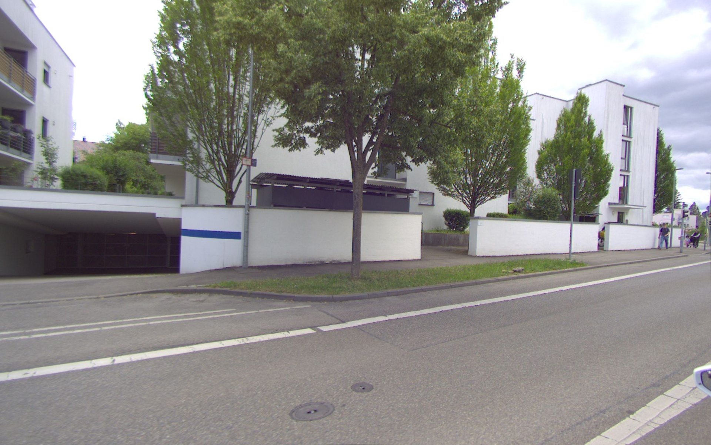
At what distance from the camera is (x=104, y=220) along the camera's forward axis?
15883mm

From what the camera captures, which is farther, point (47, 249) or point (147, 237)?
point (147, 237)

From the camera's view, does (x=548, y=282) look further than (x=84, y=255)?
No

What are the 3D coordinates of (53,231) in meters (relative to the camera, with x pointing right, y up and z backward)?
(-15.24, -0.28, -18.26)

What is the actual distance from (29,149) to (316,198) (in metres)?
17.0

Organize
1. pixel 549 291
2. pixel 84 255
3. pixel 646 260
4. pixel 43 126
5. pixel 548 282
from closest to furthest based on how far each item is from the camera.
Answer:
pixel 549 291 → pixel 548 282 → pixel 646 260 → pixel 43 126 → pixel 84 255

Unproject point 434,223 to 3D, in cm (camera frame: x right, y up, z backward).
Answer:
(451, 13, -2153)

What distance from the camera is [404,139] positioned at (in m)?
8.47

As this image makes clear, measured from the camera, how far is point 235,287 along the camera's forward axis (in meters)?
7.66

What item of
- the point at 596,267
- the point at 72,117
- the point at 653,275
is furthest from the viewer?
the point at 72,117

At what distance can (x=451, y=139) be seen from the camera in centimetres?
878

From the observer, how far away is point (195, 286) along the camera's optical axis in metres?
7.79

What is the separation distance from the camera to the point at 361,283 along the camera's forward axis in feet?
27.1

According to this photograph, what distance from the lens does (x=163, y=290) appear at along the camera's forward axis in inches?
298

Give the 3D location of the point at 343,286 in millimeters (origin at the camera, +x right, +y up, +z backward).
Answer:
(-310, -1263, -7876)

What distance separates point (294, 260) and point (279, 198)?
1866 millimetres

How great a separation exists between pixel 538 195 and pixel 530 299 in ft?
59.4

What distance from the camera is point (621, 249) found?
70.2 feet

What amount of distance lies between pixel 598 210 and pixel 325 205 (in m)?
28.5

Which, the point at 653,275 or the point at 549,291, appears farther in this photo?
the point at 653,275

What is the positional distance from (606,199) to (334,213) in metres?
29.2

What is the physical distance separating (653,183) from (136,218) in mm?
41605

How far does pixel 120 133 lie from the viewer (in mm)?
37952
